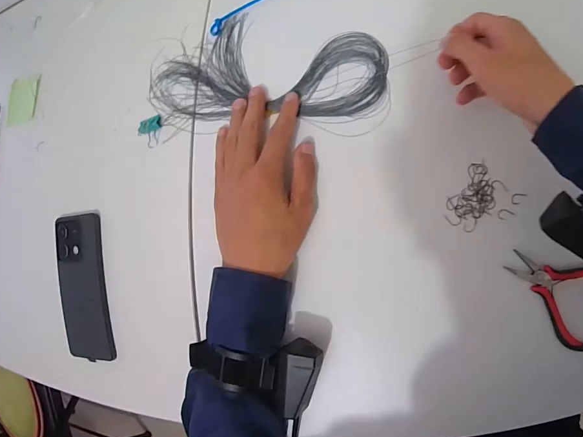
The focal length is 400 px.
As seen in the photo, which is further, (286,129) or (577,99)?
(286,129)

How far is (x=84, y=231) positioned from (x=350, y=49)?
13.81 inches

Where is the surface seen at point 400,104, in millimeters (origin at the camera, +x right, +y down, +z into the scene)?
(97, -104, 340)

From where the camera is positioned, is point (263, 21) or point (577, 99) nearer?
point (577, 99)

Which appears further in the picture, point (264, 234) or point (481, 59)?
point (264, 234)

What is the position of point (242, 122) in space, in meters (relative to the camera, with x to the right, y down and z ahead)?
(-0.047, -0.085, 0.354)

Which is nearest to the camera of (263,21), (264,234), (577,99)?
(577,99)

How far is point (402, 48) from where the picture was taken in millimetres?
342

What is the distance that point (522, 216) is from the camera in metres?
0.307

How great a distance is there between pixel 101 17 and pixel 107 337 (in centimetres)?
39.0

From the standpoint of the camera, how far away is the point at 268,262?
317mm

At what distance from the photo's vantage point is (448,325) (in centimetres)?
31.6

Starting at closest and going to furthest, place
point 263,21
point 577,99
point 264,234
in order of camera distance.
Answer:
point 577,99
point 264,234
point 263,21

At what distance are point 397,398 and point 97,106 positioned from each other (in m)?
0.455

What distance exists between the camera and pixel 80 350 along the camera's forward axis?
41.0 centimetres

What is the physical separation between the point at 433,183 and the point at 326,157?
0.099 metres

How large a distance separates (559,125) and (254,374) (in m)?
0.304

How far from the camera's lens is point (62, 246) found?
1.391 feet

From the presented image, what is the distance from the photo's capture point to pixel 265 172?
32.9 cm

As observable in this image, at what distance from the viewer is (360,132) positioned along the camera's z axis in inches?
13.67

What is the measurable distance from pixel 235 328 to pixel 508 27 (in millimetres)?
318

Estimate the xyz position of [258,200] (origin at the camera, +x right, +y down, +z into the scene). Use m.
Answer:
(-0.027, -0.014, 0.323)

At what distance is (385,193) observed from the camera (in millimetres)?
339
